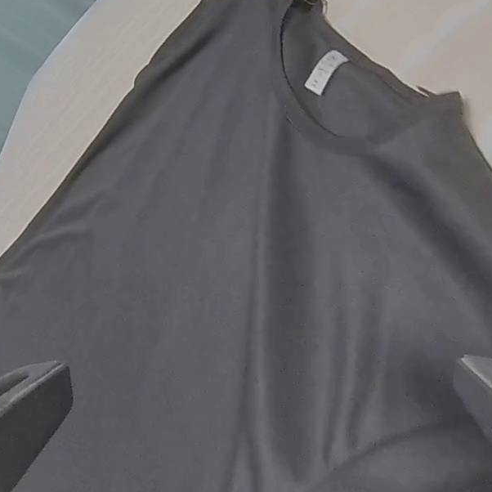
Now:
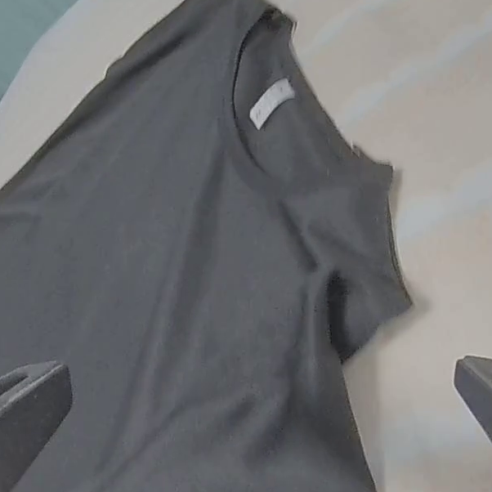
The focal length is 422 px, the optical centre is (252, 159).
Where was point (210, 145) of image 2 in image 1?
[271, 120]
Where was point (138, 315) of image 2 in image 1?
[237, 286]
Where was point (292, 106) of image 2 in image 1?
[349, 69]
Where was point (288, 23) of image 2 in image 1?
[319, 2]
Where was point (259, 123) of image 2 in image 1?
[319, 91]
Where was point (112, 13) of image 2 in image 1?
[115, 36]
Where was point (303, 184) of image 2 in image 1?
[382, 129]
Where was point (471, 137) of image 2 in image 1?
out of view
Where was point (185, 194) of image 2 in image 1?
[258, 168]
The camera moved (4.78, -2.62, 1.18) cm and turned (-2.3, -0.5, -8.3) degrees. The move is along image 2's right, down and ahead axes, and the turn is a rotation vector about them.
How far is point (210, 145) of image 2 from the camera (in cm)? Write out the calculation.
In image 1: (271, 120)
Lens distortion: small
Without the rotation = (271, 120) rotated by (2.3, 0.5, 8.3) degrees = (281, 106)
Parallax in x = 281 - 210 = 71 px
Pixels from centre = 281 - 252 = 29 px
Depth = (focal length · move right - pixels from centre · move ahead) / parallax = (422 · 4.78 - 29 · 1.18) / 71 = (2017.16 - 34.22) / 71 = 1982.94 / 71 = 27.9 cm
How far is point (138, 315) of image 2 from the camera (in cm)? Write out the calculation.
In image 1: (237, 286)
Lens distortion: too large to triangulate
Depth ≈ 22.4 cm
